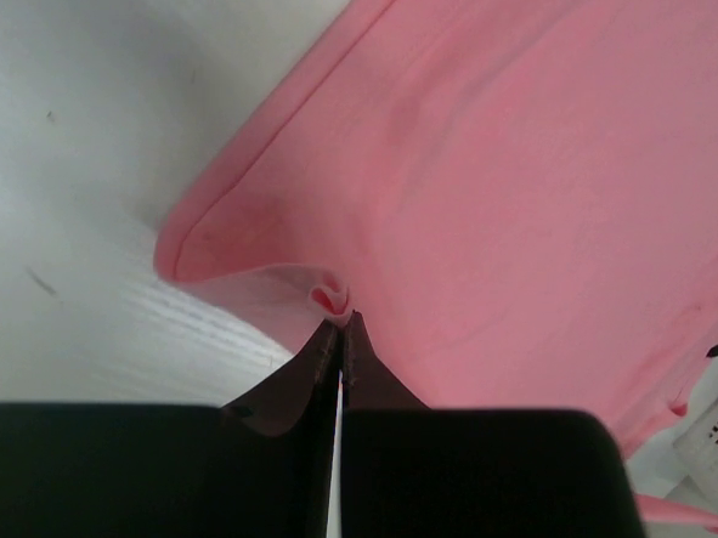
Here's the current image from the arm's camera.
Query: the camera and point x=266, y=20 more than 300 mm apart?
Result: no
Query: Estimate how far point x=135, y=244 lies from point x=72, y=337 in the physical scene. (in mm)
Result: 45
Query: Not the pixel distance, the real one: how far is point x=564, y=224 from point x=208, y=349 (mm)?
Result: 205
